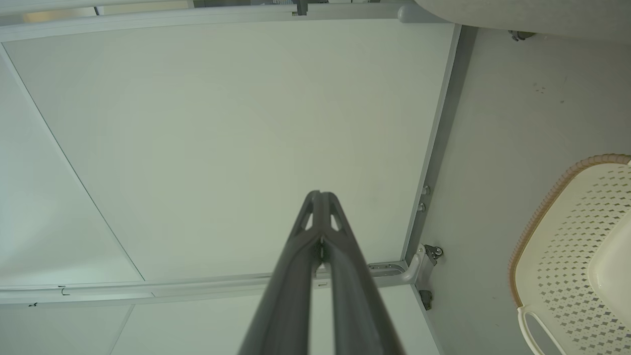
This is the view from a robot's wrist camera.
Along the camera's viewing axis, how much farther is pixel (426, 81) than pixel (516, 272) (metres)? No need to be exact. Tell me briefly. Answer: About 0.33 m further away.
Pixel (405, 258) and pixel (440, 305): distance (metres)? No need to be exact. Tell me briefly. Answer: ~0.29 m
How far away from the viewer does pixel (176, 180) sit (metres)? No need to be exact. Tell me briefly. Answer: Depth: 0.88 m.
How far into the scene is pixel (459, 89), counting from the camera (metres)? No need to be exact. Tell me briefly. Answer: Approximately 0.81 m.
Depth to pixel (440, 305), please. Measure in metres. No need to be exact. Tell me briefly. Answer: Around 0.98 m.
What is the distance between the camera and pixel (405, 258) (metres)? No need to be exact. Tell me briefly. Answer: The camera is 1.24 m from pixel (405, 258).
